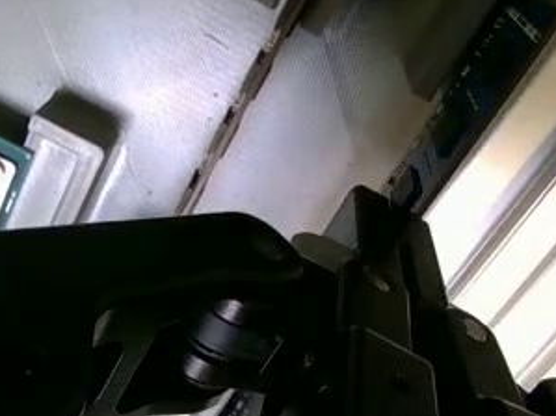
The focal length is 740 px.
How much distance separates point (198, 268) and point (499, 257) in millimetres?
117

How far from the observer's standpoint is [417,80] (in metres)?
0.174

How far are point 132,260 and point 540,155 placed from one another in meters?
0.121

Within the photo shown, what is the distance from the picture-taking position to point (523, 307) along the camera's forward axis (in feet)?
0.660

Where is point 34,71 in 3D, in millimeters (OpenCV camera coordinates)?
(-56, -31, 179)

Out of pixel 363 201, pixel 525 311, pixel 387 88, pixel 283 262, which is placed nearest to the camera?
pixel 283 262

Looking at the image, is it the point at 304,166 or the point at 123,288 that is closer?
the point at 123,288

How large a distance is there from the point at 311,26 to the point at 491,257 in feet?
0.257

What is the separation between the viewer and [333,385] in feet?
0.288

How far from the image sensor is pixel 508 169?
0.602 ft

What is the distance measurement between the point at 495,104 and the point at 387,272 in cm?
3.8

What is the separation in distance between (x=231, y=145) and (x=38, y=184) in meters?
0.047

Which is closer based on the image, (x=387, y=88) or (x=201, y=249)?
(x=201, y=249)

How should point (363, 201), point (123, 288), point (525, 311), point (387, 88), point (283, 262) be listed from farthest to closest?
point (525, 311) → point (387, 88) → point (363, 201) → point (283, 262) → point (123, 288)

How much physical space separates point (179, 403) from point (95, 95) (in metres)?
0.096

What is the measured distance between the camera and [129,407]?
0.102m

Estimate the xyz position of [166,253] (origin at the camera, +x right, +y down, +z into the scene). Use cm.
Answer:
(-1.5, 0.6, 10.0)

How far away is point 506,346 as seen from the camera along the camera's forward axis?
20.7 cm

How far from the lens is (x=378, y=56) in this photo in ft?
0.564

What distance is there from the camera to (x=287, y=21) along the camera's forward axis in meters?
0.156

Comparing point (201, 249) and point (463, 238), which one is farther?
point (463, 238)

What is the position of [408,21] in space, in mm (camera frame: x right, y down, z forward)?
(30, -42, 168)

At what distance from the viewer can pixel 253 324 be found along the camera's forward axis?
11.0cm
